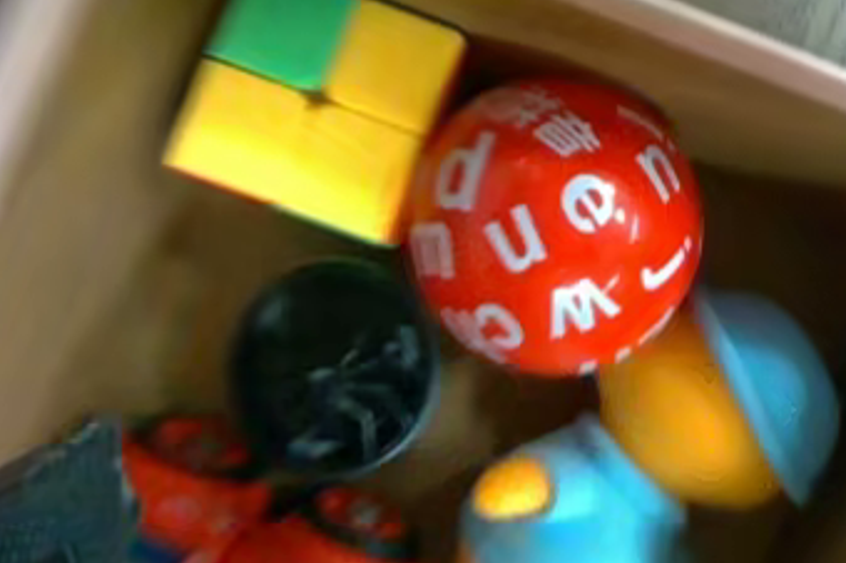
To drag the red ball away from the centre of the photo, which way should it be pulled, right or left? right
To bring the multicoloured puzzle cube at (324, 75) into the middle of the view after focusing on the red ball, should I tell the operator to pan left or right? left
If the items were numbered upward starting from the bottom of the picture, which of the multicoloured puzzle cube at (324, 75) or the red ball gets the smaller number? the red ball
